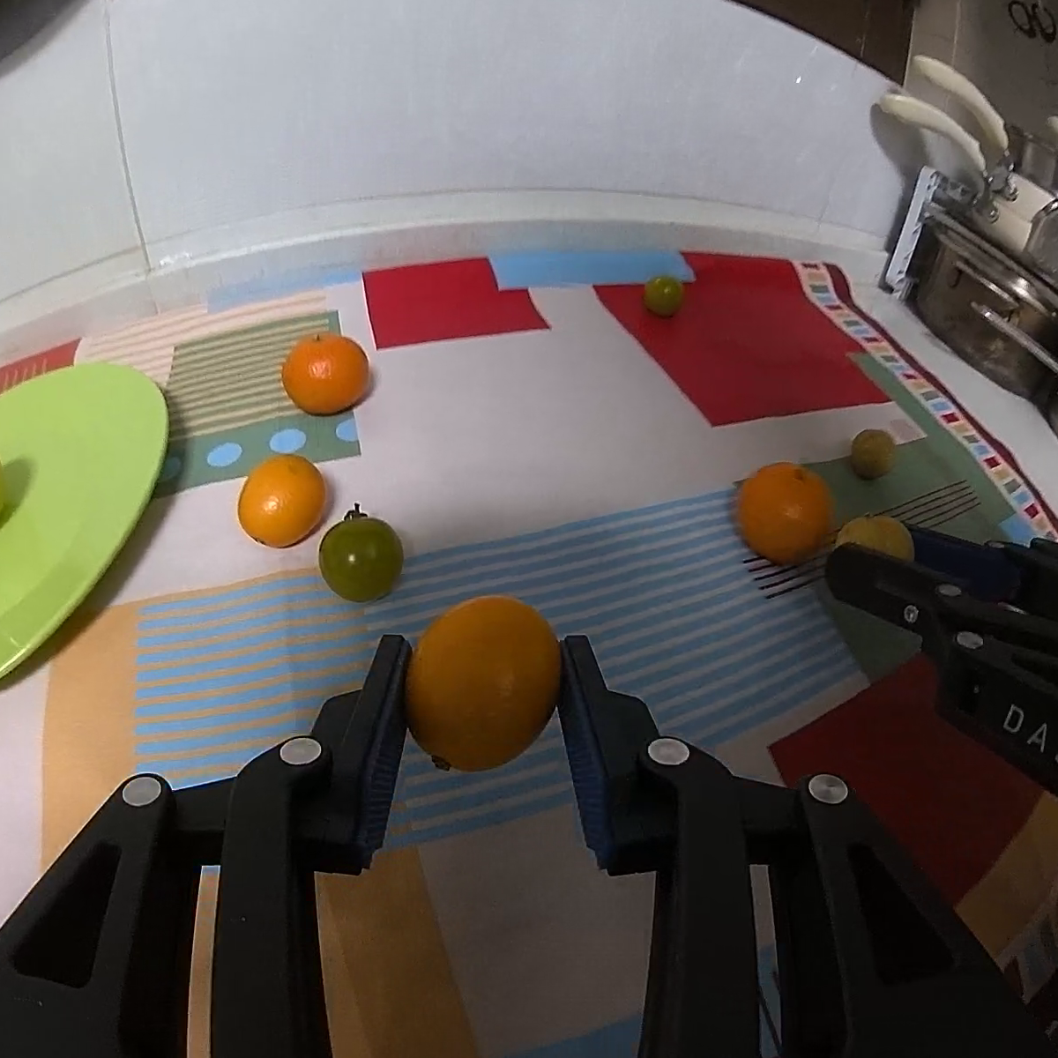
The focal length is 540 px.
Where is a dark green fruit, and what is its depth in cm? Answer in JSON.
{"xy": [362, 560], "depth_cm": 16.8}
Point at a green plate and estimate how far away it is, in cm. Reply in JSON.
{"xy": [49, 514], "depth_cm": 19.4}
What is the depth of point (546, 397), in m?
0.264
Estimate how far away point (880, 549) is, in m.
0.139
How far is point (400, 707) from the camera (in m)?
0.100
